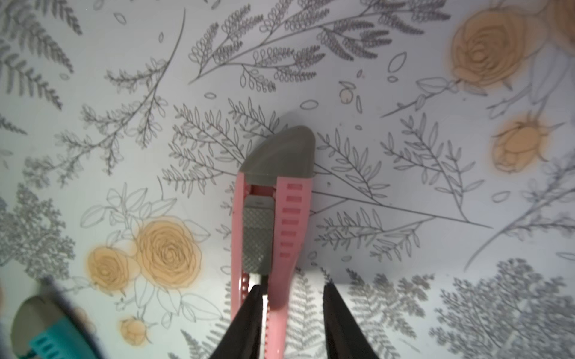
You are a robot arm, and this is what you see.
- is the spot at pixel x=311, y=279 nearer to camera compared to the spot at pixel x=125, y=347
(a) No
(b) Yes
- (b)
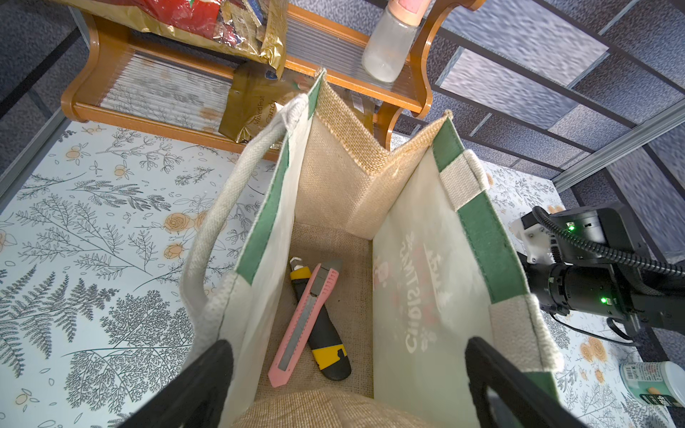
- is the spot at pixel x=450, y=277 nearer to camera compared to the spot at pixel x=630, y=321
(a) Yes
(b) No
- (a)
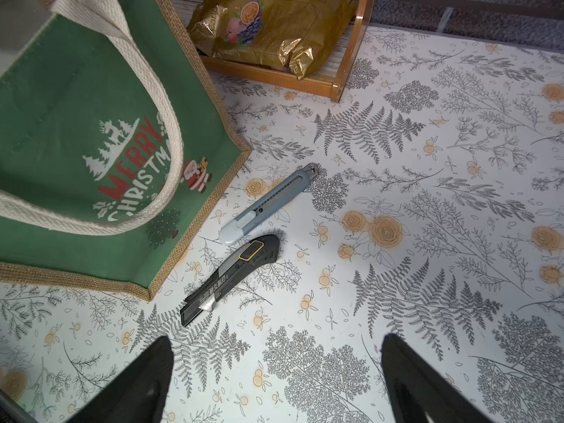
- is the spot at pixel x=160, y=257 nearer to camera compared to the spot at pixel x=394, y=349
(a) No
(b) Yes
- (a)
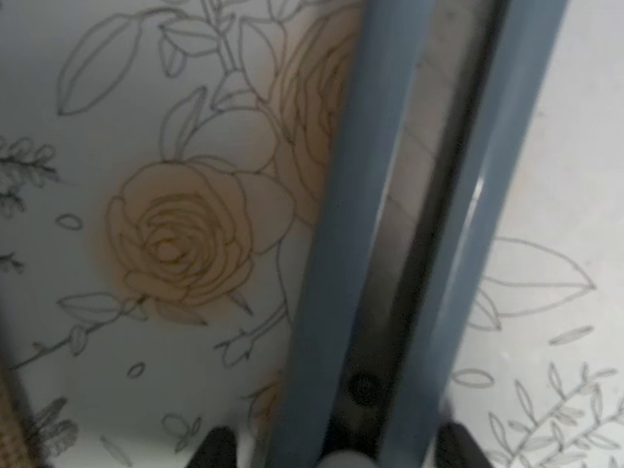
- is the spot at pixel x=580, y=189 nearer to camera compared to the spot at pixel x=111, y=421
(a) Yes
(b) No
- (a)
